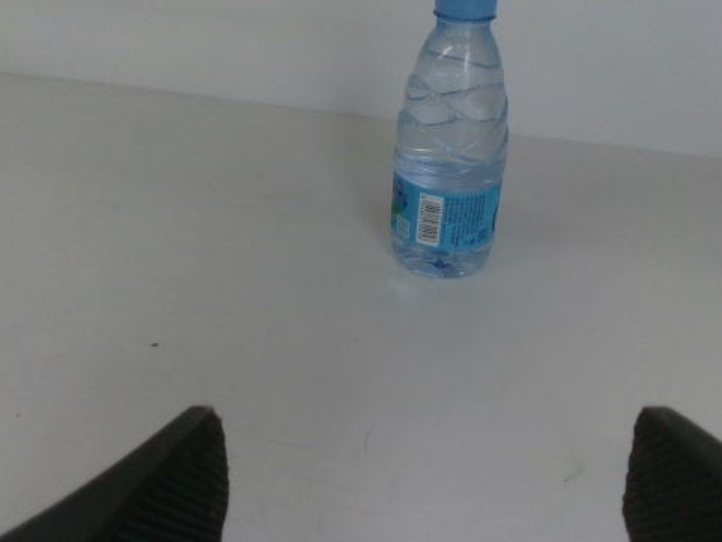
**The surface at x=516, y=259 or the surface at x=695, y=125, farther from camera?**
the surface at x=695, y=125

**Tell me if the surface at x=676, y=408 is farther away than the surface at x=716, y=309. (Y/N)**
N

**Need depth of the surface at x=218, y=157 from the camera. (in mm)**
557 mm

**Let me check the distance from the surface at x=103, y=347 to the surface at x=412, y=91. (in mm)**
215 mm

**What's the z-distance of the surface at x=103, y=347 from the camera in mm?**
362 mm

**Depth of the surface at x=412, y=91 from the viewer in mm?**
379 mm

